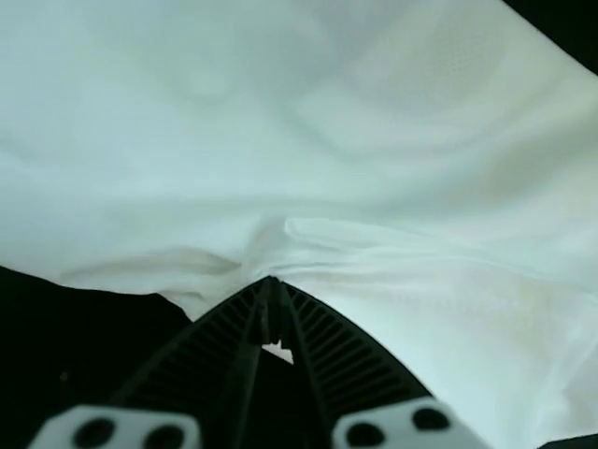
In this picture, how far from the camera is the point at (219, 354)? Round it.
10 centimetres
Which has the larger distance to the camera, the point at (235, 110) or the point at (241, 337)?
the point at (235, 110)
Any idea how far the point at (241, 337) is from the point at (363, 147)? Round it.
8 centimetres
How much distance separates the camera from the point at (216, 364)? Round it.
10 centimetres
Need to know the nearer one: the point at (363, 147) or the point at (334, 342).
the point at (334, 342)
Estimate how far from the lens the point at (167, 430) is. Round it.
8 centimetres
